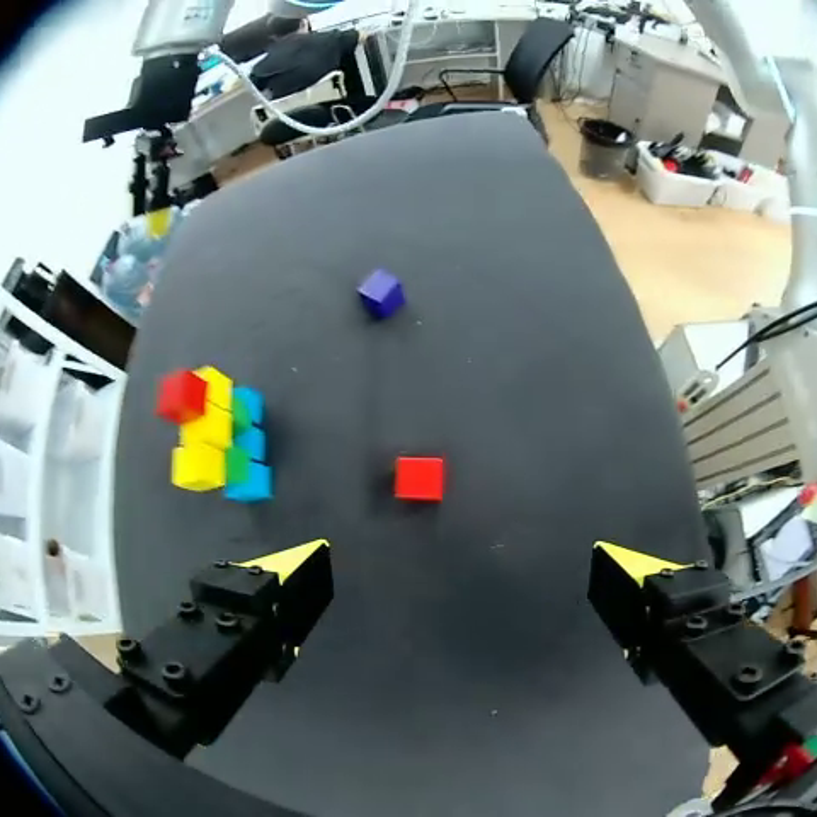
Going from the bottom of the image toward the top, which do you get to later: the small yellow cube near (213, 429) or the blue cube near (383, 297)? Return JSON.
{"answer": "the blue cube"}

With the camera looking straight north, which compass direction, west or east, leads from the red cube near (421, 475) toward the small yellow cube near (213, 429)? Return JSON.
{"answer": "west"}

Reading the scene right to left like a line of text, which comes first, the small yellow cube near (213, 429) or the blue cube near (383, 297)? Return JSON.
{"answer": "the blue cube"}

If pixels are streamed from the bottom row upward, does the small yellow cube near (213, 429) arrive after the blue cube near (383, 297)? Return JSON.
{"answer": "no"}

